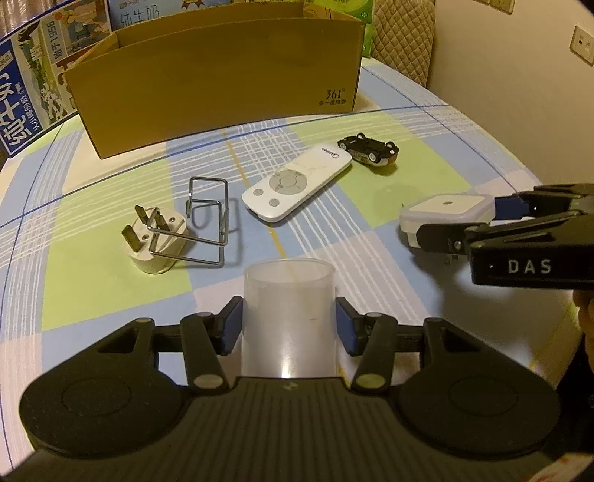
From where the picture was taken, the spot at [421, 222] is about 0.167 m away.
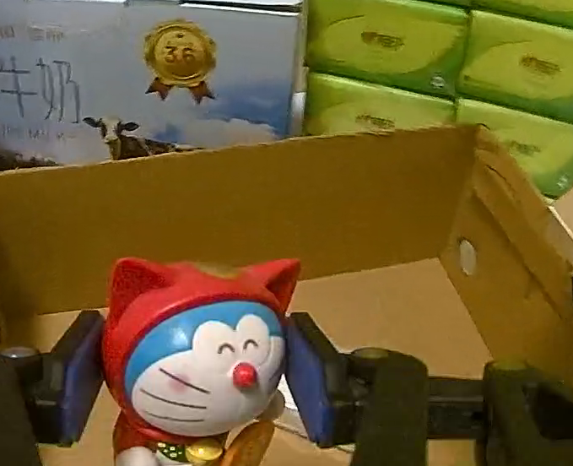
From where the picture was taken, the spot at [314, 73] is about 0.513 m away.
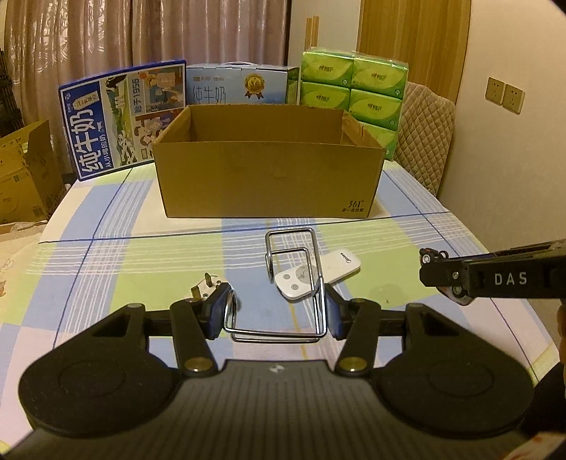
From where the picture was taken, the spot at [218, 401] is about 0.047 m away.
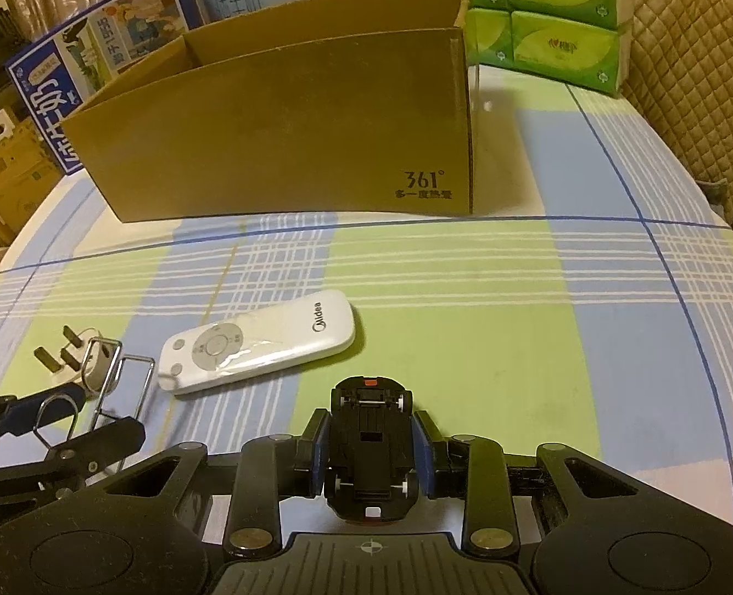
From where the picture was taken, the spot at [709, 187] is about 0.515 m away.
